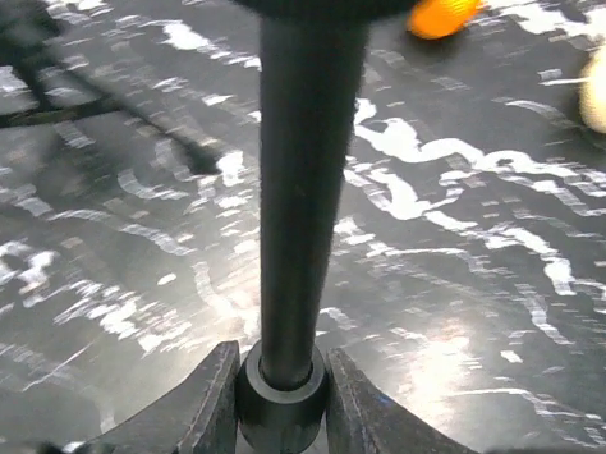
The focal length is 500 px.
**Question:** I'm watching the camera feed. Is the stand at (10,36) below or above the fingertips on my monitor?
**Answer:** The stand at (10,36) appears above the fingertips in the camera image.

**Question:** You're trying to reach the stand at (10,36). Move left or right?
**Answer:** Going by the photo, left.

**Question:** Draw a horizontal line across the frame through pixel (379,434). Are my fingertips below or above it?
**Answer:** The fingertips appear above pixel (379,434) in the frame.

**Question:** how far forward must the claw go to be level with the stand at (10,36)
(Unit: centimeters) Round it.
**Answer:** Roughly 16 cm.

